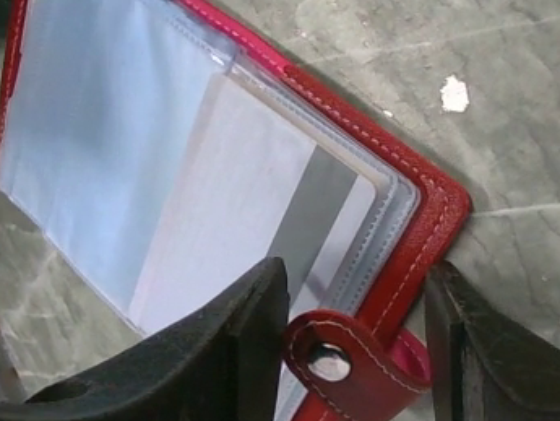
1. farther from camera: pixel column 271, row 109 than pixel column 481, row 184?
A) Yes
B) No
A
2. From the camera, how far is pixel column 289, row 91?
A) 16 centimeters
B) 27 centimeters
A
3. Need depth of pixel column 328, row 213 from the camera.
A) 15 centimeters
B) 8 centimeters
A
4. Depth estimate for pixel column 164, row 160, please.
A) 6 centimeters
B) 32 centimeters
C) 19 centimeters
D) 11 centimeters
C
5. Pixel column 83, row 334 further away than pixel column 179, row 59?
A) No
B) Yes
B
